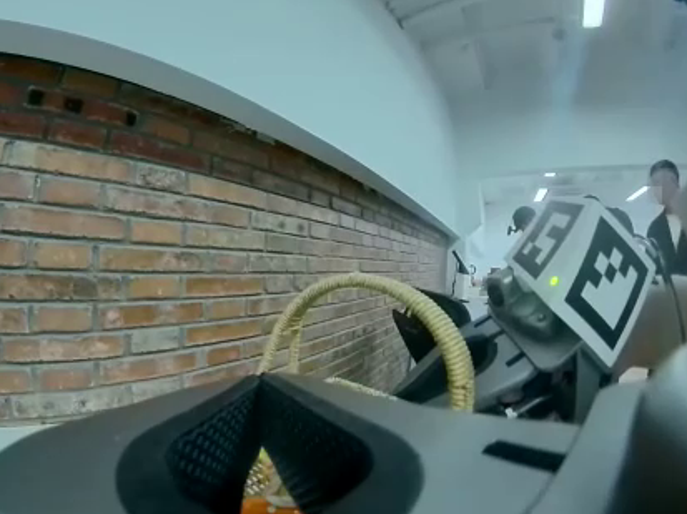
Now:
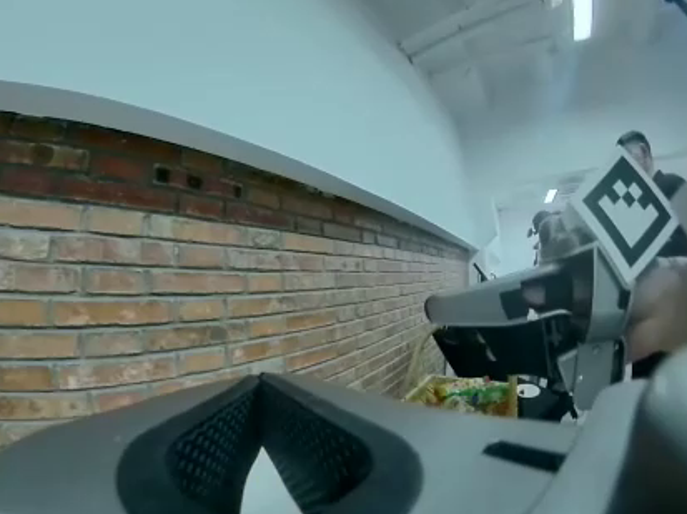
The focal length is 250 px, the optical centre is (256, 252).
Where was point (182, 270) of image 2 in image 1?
[42, 206]
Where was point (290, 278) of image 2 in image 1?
[195, 231]
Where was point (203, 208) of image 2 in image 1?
[79, 135]
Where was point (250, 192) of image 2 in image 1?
[148, 121]
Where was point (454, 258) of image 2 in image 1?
[432, 242]
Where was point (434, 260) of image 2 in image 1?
[407, 239]
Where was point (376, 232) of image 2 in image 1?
[332, 193]
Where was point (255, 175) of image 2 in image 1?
[159, 103]
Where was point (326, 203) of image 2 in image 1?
[262, 149]
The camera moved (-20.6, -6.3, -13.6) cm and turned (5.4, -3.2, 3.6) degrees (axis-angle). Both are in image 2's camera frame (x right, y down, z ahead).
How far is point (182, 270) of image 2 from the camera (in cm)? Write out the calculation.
In image 1: (42, 206)
Lens distortion: too large to triangulate
Estimated depth: about 53.0 cm
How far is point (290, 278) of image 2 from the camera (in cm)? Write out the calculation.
In image 1: (195, 231)
Lens distortion: small
Without the rotation = (195, 231) rotated by (-5.4, 3.2, -3.6) degrees = (209, 258)
Shift in x = 209 - 290 = -81 px
Pixels from centre = 209 - 256 = -47 px
Depth = (focal length * move right - pixels from centre * move ahead) / shift = (250 * (-20.6) - (-47) * (-13.6)) / (-81) = (-5150 - 639.2) / (-81) = -5789.2 / (-81) = 71.5 cm
